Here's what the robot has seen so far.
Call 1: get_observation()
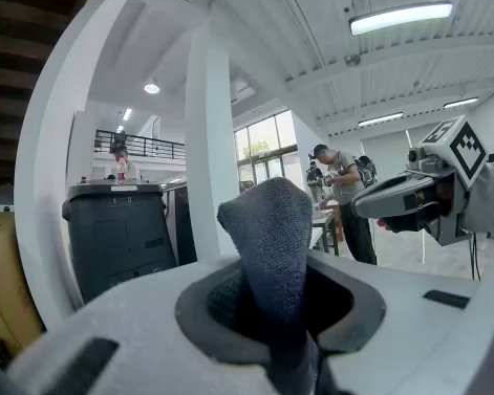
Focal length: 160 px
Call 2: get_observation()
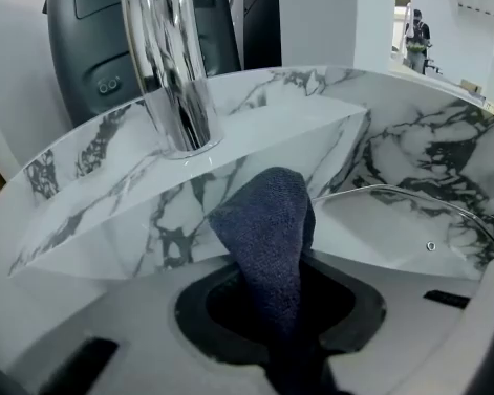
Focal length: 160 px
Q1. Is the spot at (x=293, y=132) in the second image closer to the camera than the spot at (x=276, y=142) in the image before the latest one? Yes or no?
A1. Yes

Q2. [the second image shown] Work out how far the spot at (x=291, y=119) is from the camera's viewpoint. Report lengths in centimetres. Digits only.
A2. 12.4

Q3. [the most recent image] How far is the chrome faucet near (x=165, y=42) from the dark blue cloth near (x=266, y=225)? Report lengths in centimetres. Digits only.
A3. 11.4

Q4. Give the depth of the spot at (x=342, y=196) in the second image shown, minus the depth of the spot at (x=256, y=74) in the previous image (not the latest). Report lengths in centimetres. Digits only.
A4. -129.1

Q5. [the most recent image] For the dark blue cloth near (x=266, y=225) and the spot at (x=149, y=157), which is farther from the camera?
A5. spot at (x=149, y=157)

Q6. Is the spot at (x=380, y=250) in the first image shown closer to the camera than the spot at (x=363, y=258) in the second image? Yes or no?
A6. No

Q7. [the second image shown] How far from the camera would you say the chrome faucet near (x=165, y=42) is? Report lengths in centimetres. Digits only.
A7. 5.8

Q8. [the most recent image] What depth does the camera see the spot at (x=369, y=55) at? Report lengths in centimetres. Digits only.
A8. 18.5

